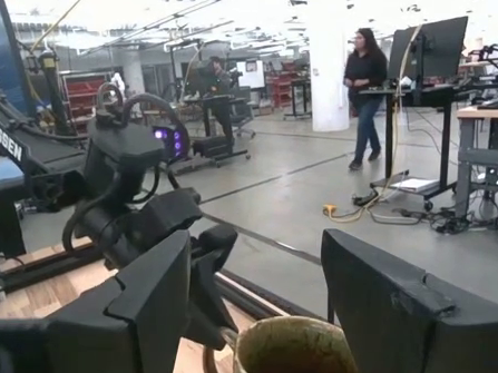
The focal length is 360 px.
What advance is still needed to bring the fingertips level with the mug located at x=291, y=346?

14.4 centimeters

Which side of the fingers is the mug located at x=291, y=346 on, and how far over?

right: 4.9 centimeters

For the hand to aim right at the mug located at x=291, y=346, up or down according to its camera?

down

